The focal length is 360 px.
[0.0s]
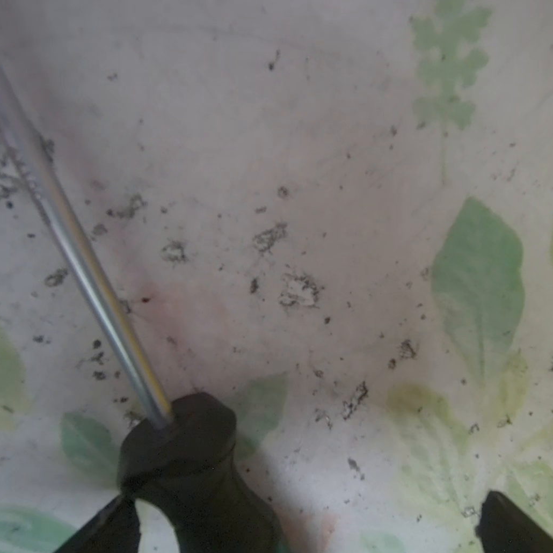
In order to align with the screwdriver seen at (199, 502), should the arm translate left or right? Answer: Left.
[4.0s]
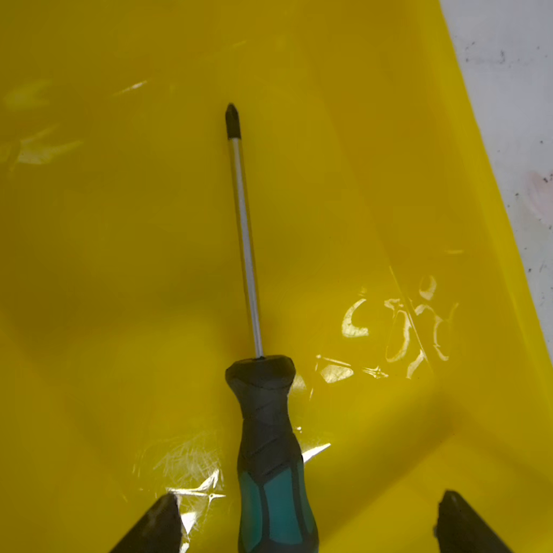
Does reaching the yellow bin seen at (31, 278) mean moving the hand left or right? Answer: Left.
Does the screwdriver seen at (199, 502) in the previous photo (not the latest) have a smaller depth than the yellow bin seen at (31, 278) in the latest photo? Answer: Yes.
